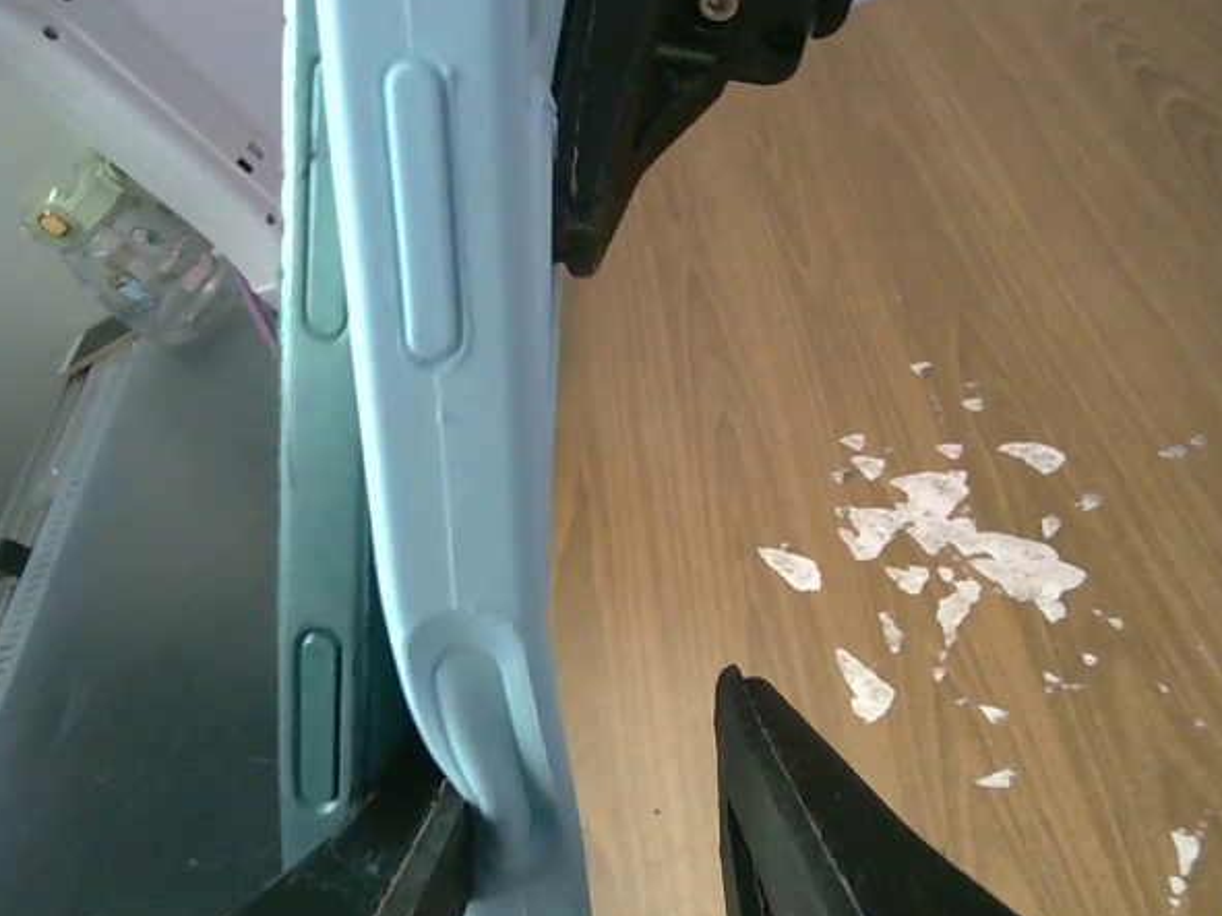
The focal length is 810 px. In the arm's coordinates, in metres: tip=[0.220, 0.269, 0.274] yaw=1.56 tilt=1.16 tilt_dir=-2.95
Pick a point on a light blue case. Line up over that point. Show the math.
Light blue case: pixel (435, 40)
Where the gripper would land: (619, 725)
Offset right in the picture ≈ 0.022 m, ignoring height (the point only appears left of the landing spot because of the viewpoint)
Offset up in the picture ≈ 0.013 m
Picture right, in the arm's axes = (cos(yaw), sin(yaw)) = (cos(1.56), sin(1.56)) = (0.011, 1.000)
Picture up, in the arm's axes = (-sin(yaw), cos(yaw)) = (-1.000, 0.011)
Move = offset right · picture right + offset up · picture up = 0.022 · (0.011, 1.000) + 0.013 · (-1.000, 0.011) = (-0.013, 0.022) m
Goal = tip + move = (0.220, 0.269) + (-0.013, 0.022) = (0.207, 0.291) m
Length of the move = √((-0.013)² + 0.022²) = 0.026 m
Lined up already (within 0.02 m)? 0.026 ≥ 0.02, so no
